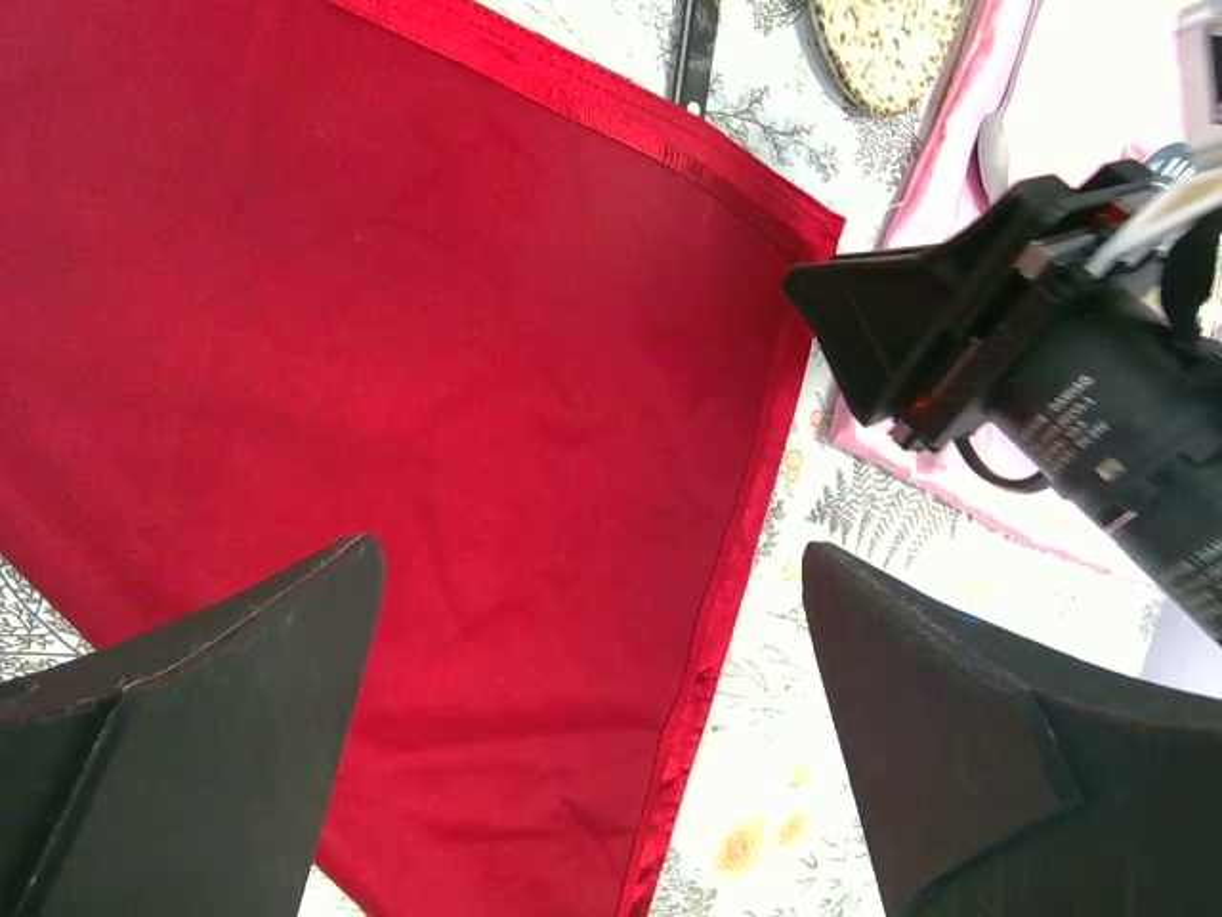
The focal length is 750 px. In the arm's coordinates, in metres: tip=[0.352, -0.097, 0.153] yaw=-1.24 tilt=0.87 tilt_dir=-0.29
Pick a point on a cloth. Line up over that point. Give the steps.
Cloth: pixel (363, 268)
Spot straight below the gripper: (374, 450)
Error right in the picture ≈ -0.001 m
Error up in the picture ≈ 0.061 m
Picture right, in the arm's axes = (cos(yaw), sin(yaw)) = (cos(-1.24), sin(-1.24)) = (0.325, -0.946)
Picture up, in the arm's axes = (-sin(yaw), cos(yaw)) = (0.946, 0.325)
Move = error right × picture right + error up × picture up = -0.001 × (0.325, -0.946) + 0.061 × (0.946, 0.325) = (0.057, 0.021) m
Target = tip + move = (0.352, -0.097) + (0.057, 0.021) = (0.409, -0.076) m
Distance to move = √(0.057² + 0.021²) = 0.061 m
Lined up to begin with (within 0.02 m)? 0.061 ≥ 0.02, so no
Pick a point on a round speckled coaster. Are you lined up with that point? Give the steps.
Round speckled coaster: pixel (884, 46)
Spot straight below the gripper: (374, 450)
Error right in the picture ≈ 0.234 m
Error up in the picture ≈ 0.165 m
Picture right, in the arm's axes = (cos(yaw), sin(yaw)) = (cos(-1.24), sin(-1.24)) = (0.325, -0.946)
Picture up, in the arm's axes = (-sin(yaw), cos(yaw)) = (0.946, 0.325)
Move = error right × picture right + error up × picture up = 0.234 × (0.325, -0.946) + 0.165 × (0.946, 0.325) = (0.232, -0.168) m
Target = tip + move = (0.352, -0.097) + (0.232, -0.168) = (0.584, -0.265) m
Distance to move = √(0.232² + (-0.168)²) = 0.286 m
Lined up (within 0.02 m)? 0.286 ≥ 0.02, so no
